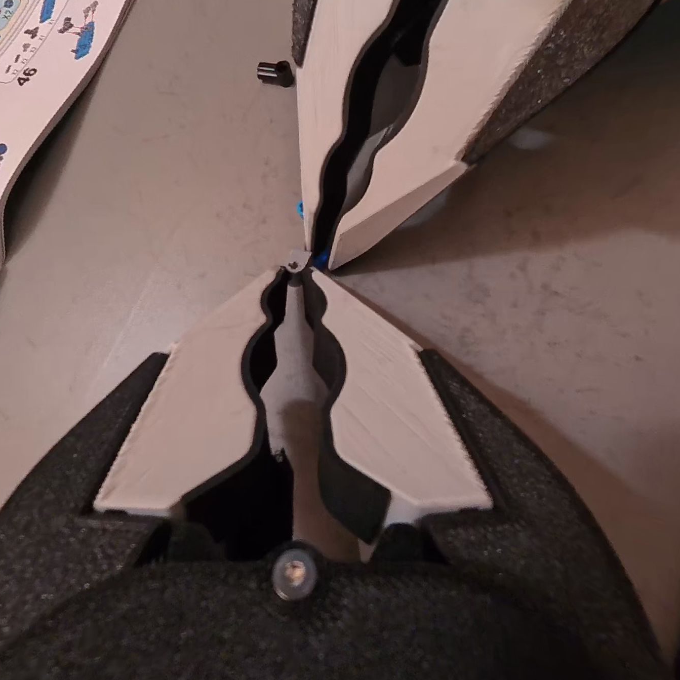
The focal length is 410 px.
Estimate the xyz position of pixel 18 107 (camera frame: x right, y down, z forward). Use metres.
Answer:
(-0.155, -0.113, 0.175)

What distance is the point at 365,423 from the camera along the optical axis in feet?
0.261

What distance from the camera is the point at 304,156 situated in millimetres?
135

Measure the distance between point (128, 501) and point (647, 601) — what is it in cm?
15.6

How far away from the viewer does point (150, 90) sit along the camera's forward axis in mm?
184

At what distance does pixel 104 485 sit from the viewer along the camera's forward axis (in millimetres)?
64

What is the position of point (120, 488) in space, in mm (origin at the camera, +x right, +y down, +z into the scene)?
(-36, 24, 64)

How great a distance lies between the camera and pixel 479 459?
7.5cm

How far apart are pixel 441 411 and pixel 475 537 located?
0.96 inches

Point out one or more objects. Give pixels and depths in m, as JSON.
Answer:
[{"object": "grey table", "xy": [525, 350], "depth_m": 0.154}]

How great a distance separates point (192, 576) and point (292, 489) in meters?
0.101

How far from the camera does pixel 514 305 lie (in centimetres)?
15.7

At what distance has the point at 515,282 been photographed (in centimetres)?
15.8

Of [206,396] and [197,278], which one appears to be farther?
[197,278]

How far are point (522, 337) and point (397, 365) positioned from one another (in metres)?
0.081

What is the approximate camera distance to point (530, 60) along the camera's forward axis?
0.094 meters
